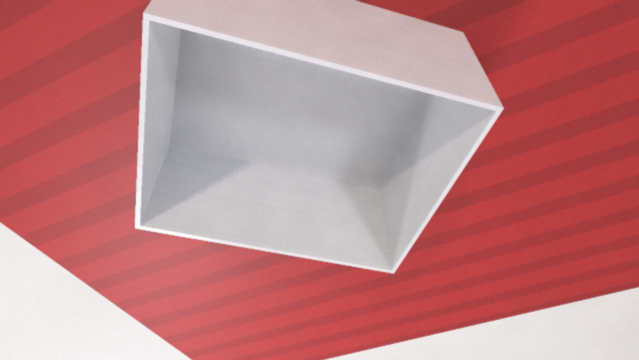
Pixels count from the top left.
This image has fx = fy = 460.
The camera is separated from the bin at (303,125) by 267 mm.
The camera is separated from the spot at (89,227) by 328 mm.
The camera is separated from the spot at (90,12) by 224 mm.
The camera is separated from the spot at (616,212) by 323 mm.
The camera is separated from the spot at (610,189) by 307 mm.
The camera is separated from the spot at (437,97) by 242 mm.
